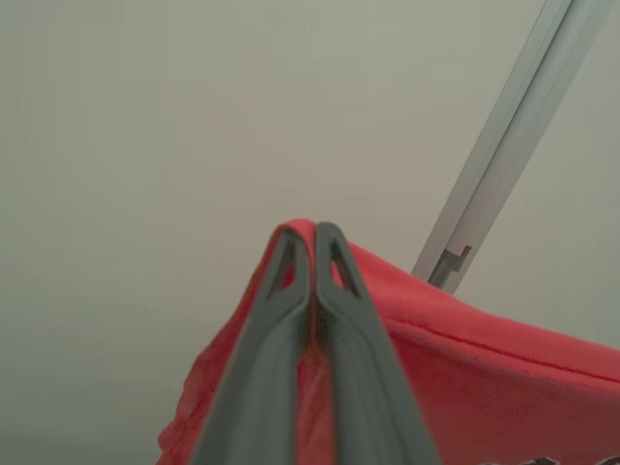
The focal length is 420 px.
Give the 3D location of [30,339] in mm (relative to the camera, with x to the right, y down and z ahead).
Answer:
(-288, 111, 432)

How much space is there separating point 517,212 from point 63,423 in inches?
22.39

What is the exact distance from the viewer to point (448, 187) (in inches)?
17.24

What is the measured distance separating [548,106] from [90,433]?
0.628 metres

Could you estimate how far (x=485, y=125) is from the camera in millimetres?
416

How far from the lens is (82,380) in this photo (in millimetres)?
462

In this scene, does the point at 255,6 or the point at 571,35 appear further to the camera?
the point at 571,35

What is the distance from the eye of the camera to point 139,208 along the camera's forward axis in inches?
15.58

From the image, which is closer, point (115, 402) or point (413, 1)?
point (413, 1)

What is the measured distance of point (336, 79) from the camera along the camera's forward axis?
376mm

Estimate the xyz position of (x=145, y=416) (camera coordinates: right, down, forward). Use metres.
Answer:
(-0.191, 0.215, 0.494)

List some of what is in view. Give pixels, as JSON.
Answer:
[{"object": "garment", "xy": [542, 415]}]

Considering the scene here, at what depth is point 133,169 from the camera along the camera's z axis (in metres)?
0.380

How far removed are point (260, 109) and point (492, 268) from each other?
0.325 metres

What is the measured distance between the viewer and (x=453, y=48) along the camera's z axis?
0.380m

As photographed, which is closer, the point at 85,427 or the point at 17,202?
the point at 17,202

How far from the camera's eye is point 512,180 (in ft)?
1.464

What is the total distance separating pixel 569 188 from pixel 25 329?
0.606m
